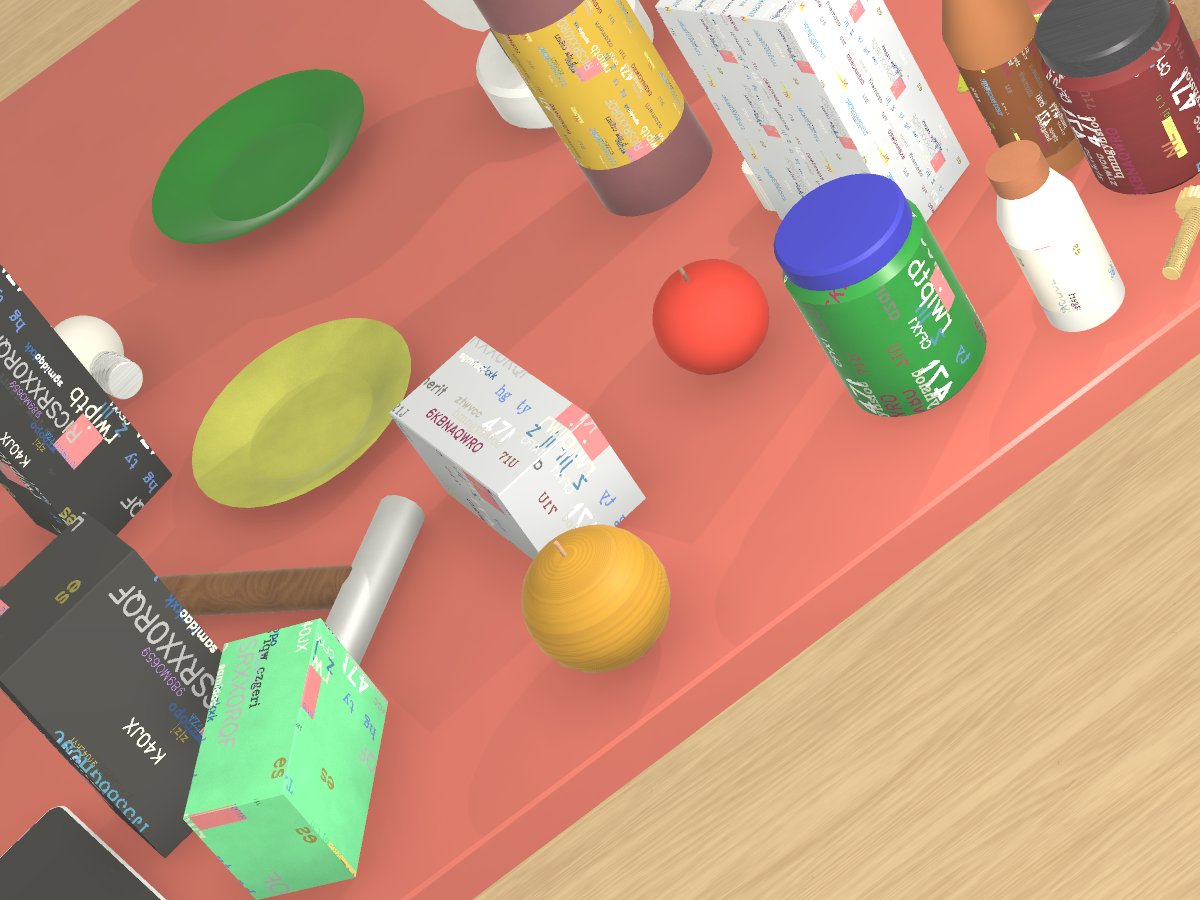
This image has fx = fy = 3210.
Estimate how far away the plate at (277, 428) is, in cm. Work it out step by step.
True size ≈ 15.0 cm
Opposite edges: (197, 482), (405, 343)
Size in the image = sqrt((405 - 197)^2 + (482 - 343)^2) = 250 px
Distance from the camera = focal length * true size / size in the image = 3210 * 15.0 / 250 = 192.6 cm
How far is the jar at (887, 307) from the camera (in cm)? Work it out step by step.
True size ≈ 13.1 cm
Opposite edges: (816, 188), (944, 401)
Size in the image = sqrt((944 - 816)^2 + (401 - 188)^2) = 249 px
Distance from the camera = focal length * true size / size in the image = 3210 * 13.1 / 249 = 168.9 cm
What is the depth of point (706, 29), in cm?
174.9
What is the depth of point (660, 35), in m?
2.055
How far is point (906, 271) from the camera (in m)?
1.638
